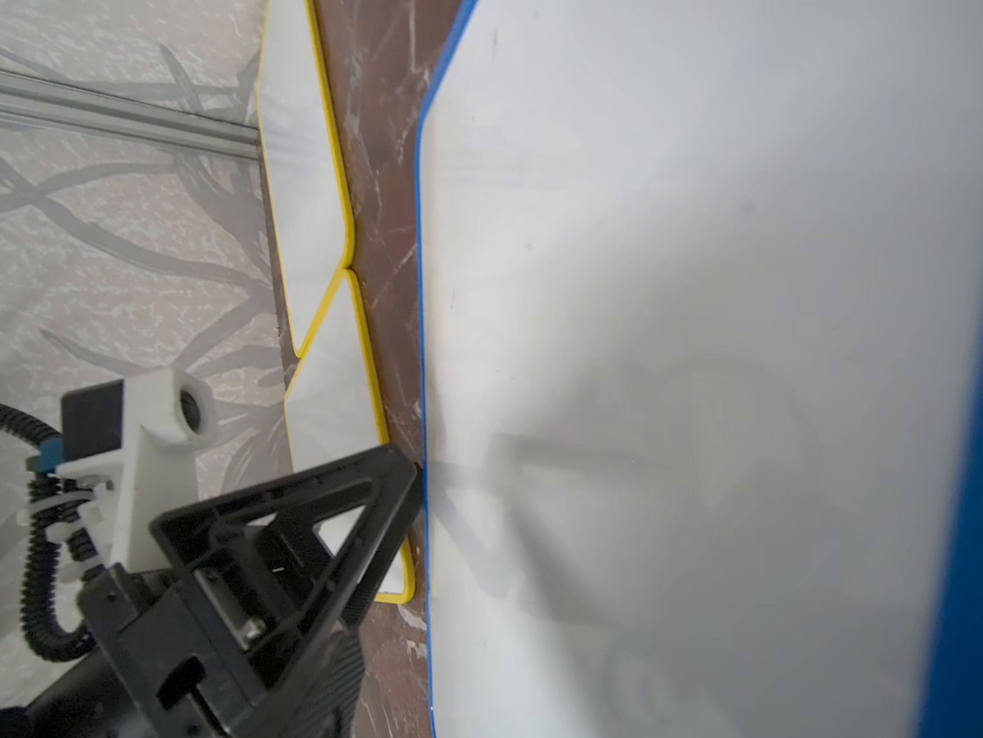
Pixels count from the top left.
fingertip distance (the whiteboard at x=679, y=343)	7.7 cm
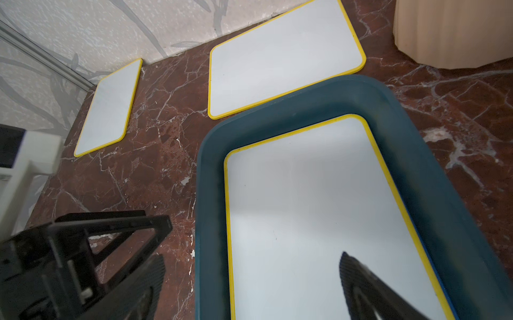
fingertip distance (the storage box at x=277, y=105)	20.3 cm
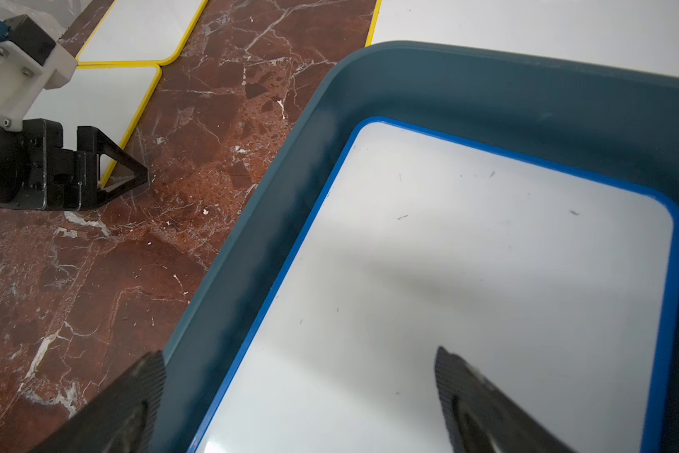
fingertip distance (the blue-rimmed whiteboard at x=468, y=278)	14.0 cm
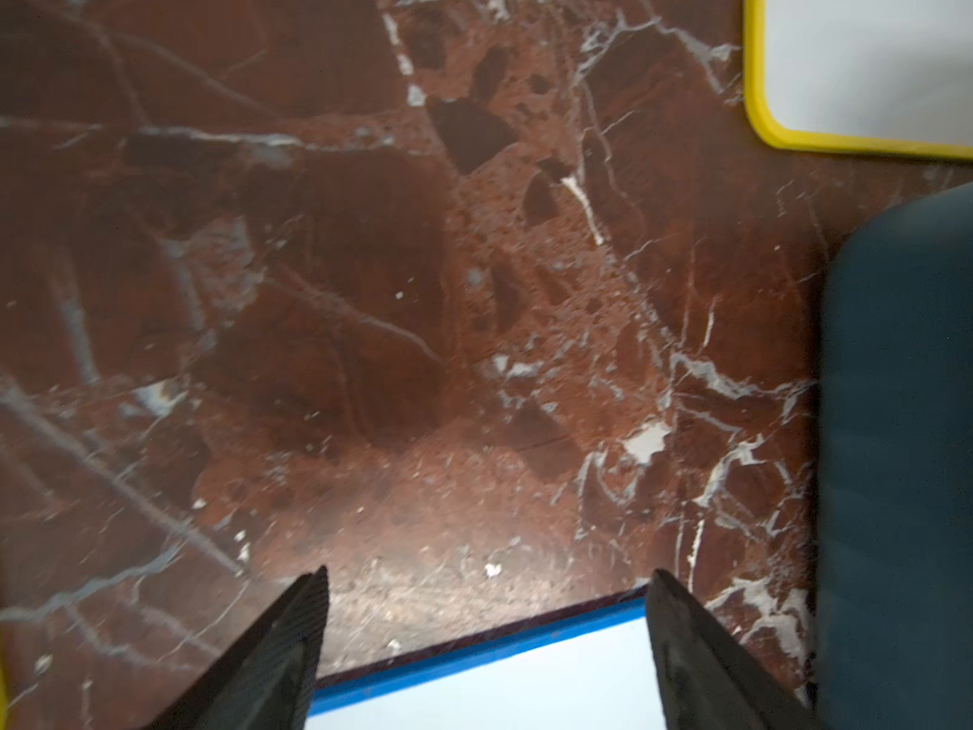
fingertip distance (the storage box at x=919, y=442)	16.9 cm
